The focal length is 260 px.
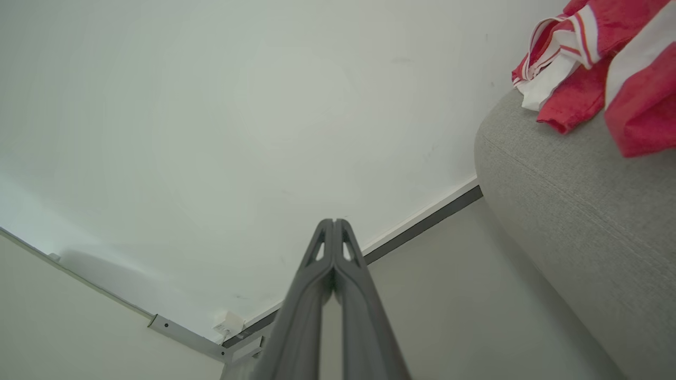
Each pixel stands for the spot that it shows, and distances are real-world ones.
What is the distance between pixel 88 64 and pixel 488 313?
100.2cm

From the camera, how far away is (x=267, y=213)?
0.761m

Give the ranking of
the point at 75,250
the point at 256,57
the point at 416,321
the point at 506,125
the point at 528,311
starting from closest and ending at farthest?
the point at 506,125, the point at 528,311, the point at 256,57, the point at 416,321, the point at 75,250

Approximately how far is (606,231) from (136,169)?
904 millimetres

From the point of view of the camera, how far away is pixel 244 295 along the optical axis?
3.171 feet

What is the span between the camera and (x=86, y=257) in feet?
2.865

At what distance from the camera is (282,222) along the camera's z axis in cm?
77.8

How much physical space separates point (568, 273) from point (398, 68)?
1.588 ft

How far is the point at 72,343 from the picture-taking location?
0.640 meters

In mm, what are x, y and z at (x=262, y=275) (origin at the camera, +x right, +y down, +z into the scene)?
(-260, 229, 904)

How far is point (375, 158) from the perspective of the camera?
0.663 m

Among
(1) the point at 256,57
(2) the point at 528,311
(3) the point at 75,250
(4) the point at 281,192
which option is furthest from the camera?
(3) the point at 75,250

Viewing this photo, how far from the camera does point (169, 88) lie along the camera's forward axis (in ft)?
1.878

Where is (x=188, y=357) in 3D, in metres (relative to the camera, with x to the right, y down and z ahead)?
(-0.490, 0.491, 0.843)

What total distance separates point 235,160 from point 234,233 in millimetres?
248

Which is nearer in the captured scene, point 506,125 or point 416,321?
point 506,125

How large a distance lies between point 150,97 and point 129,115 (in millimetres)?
79

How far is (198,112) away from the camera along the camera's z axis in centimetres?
60.3

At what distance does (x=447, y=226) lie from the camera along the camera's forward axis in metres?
0.742

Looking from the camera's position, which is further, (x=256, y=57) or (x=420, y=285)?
(x=420, y=285)

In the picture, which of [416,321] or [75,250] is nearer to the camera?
[416,321]

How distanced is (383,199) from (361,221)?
0.097 m

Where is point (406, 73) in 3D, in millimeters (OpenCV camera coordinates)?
(152, -295, 552)
